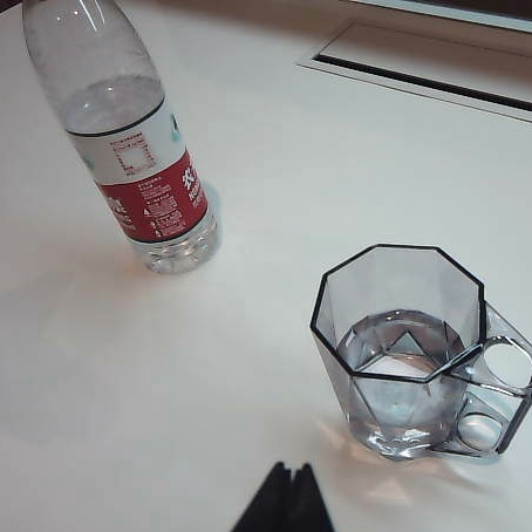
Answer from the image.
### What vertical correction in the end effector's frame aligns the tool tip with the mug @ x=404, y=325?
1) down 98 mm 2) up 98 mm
1)

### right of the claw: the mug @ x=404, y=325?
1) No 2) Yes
2)

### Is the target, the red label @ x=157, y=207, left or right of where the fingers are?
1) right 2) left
2)

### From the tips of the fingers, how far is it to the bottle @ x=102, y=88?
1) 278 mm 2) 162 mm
1)

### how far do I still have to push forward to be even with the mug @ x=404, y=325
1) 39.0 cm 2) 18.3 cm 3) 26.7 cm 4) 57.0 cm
2)

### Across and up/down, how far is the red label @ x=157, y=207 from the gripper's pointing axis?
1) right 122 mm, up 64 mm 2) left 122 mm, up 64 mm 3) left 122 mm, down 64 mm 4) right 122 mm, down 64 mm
3)

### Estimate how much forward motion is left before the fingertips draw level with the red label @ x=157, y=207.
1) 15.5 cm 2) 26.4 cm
2)

